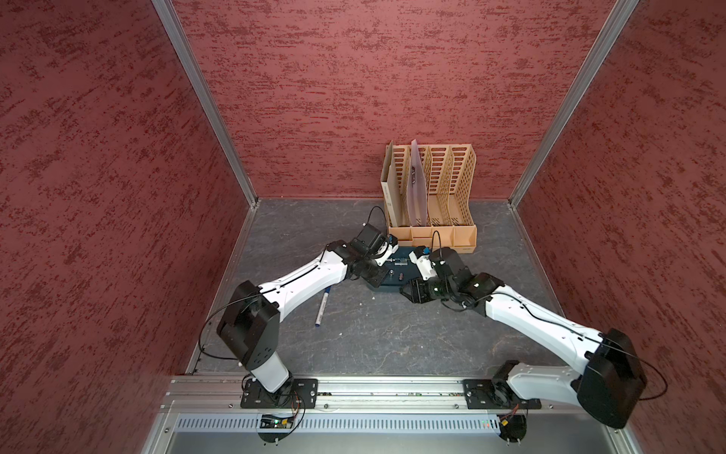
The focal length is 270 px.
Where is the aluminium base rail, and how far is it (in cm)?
(333, 393), 76.4 cm
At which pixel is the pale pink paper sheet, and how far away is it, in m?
(416, 185), 1.171 m
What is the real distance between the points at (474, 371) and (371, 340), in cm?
31.2
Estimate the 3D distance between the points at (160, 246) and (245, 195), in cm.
52.5
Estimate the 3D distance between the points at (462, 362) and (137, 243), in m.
0.918
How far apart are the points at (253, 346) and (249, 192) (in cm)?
92.0
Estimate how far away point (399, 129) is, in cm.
99.4
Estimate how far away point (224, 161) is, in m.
1.054
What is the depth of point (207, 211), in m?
0.940
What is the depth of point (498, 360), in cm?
81.9
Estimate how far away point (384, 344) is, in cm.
84.6
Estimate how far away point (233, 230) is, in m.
1.113
